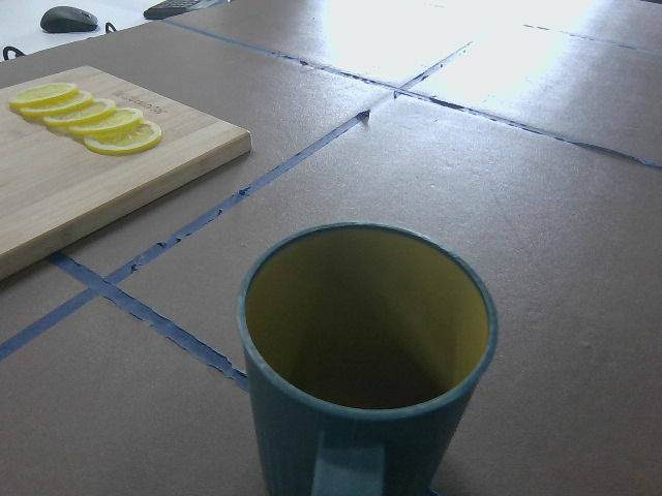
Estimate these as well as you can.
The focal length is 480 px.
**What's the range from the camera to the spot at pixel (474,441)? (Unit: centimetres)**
It's about 21.9 cm away.

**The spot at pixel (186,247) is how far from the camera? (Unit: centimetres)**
Around 31.4 cm.

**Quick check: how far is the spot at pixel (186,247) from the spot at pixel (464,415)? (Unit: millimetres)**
197 mm or so.

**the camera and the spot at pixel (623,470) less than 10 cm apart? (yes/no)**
no

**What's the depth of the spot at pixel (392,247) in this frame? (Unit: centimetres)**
18.3 cm.

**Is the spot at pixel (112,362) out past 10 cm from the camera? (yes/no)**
yes

